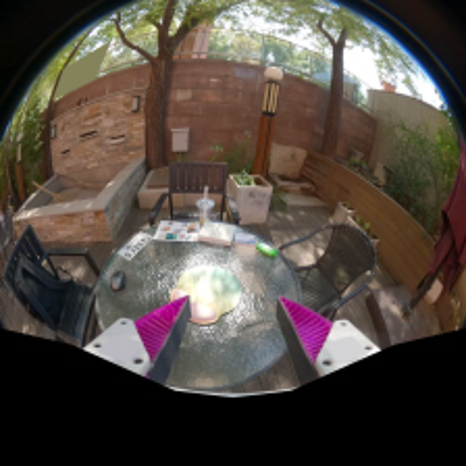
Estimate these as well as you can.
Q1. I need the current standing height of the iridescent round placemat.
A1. About 2.0 cm.

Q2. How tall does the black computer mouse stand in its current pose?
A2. About 2.9 cm.

